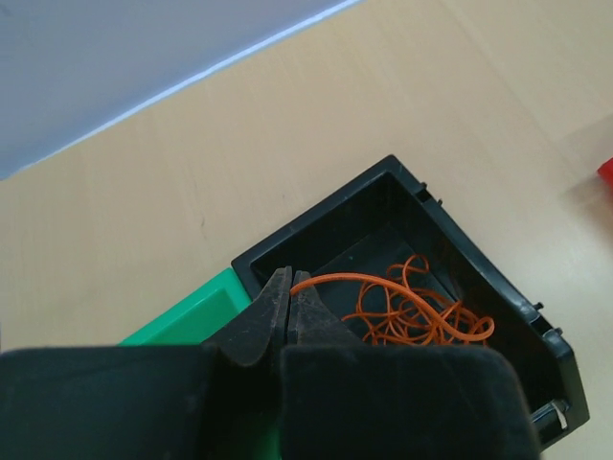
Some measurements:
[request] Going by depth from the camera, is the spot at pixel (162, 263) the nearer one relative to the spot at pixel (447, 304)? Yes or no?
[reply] no
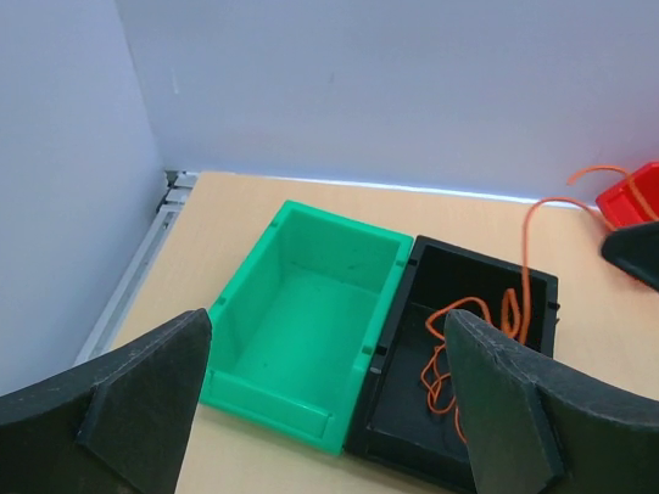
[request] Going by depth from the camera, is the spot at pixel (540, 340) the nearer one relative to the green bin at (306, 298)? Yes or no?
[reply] yes
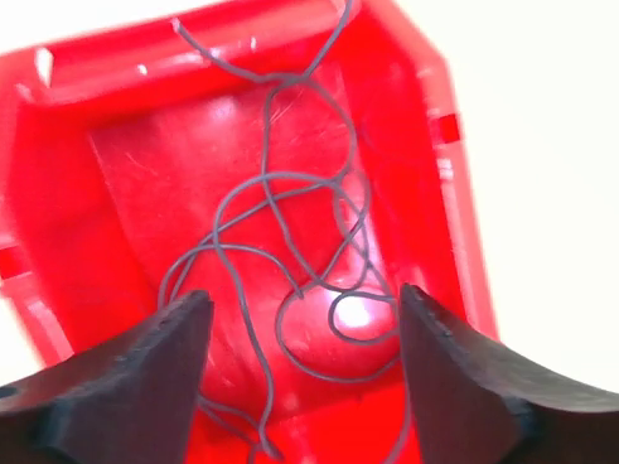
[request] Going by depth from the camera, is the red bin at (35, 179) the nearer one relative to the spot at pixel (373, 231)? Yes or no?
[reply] yes
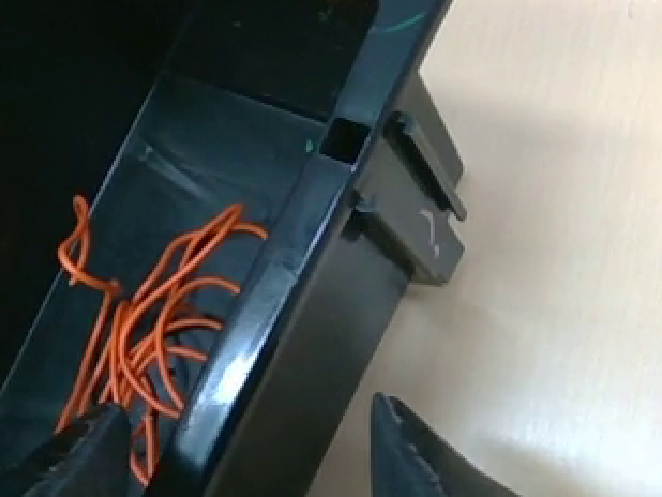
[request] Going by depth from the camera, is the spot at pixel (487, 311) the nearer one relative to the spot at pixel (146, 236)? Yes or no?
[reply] yes
